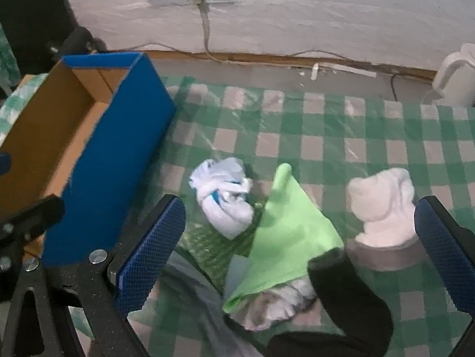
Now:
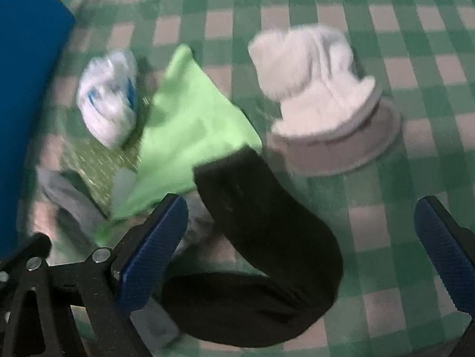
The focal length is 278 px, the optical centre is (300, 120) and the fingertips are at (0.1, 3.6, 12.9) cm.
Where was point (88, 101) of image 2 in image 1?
[210, 199]
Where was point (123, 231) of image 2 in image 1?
[244, 303]
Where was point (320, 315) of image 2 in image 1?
out of view
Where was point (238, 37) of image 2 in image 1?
[327, 162]
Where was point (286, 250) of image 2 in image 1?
[361, 318]
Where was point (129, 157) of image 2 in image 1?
[241, 246]
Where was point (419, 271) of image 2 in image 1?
[443, 334]
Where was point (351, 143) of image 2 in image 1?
[409, 251]
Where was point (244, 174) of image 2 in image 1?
[342, 270]
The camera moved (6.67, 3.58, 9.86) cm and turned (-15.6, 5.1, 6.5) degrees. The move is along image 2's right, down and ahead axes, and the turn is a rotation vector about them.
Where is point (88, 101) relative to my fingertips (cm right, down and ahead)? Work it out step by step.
Match in image 1: (210, 199)
Lens distortion: too large to triangulate
Estimated depth ≈ 18.5 cm
Right of the camera ≈ -18.1 cm
Down from the camera ≈ -1.6 cm
Offset = (right, down, depth) − fingertips = (-18.1, -1.6, 18.5) − (0.1, 3.6, 12.9) = (-18.2, -5.2, 5.6) cm
Would closing now pinch that exact spot? no
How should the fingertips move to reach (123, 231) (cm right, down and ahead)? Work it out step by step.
Match in image 1: (244, 303)
Lens distortion: too large to triangulate
Estimated depth ≈ 14.6 cm
Right of the camera ≈ -11.7 cm
Down from the camera ≈ 7.3 cm
Offset = (right, down, depth) − fingertips = (-11.7, 7.3, 14.6) − (0.1, 3.6, 12.9) = (-11.8, 3.7, 1.7) cm
Would closing now pinch that exact spot? no
